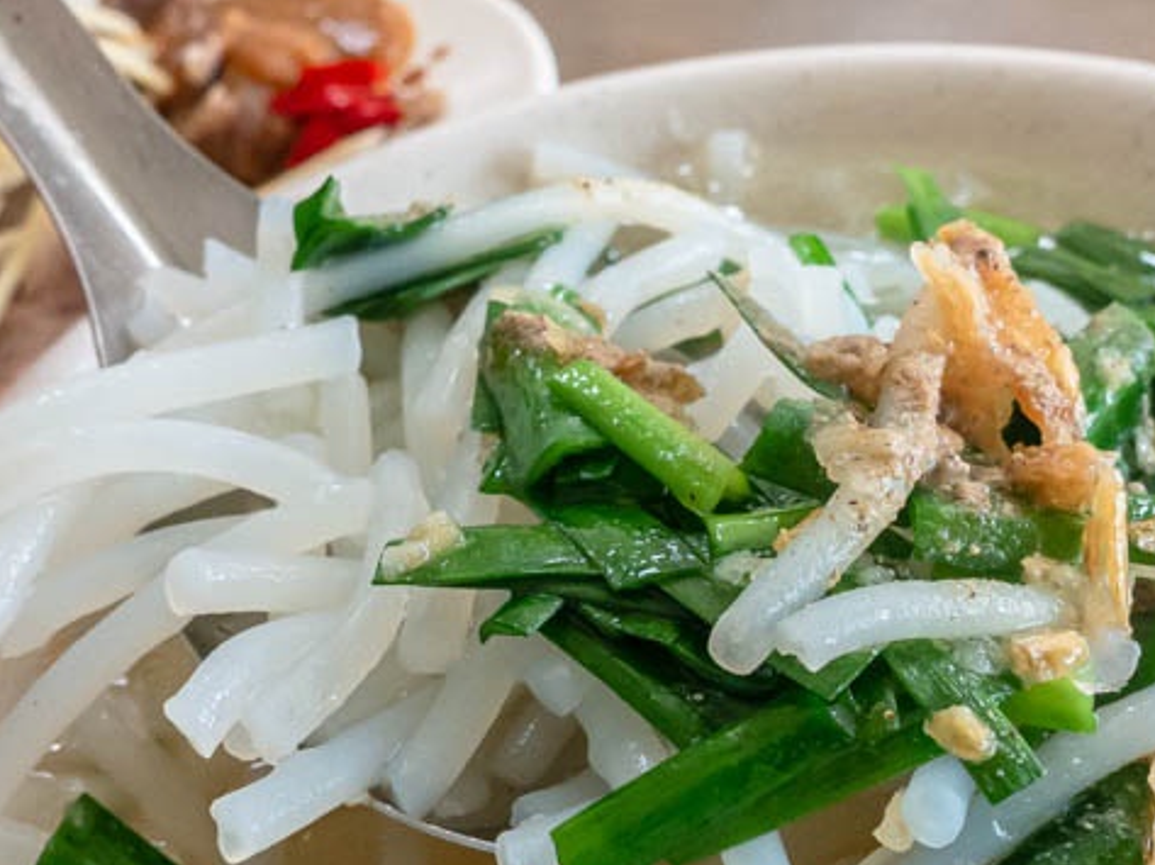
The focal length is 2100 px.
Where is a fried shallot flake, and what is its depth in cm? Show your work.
Location: (997, 344)
Edges: (944, 225), (1044, 444)
Apparent span = √((1044 - 944)² + (444 - 225)²) = 241 px
True span ≈ 1.7 cm
Distance from the camera = focal length · true span / apparent span = 2100 · 1.7 / 241 = 14.8 cm
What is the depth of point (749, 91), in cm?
20.6
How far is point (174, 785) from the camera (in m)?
0.17
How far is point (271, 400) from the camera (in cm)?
16.3
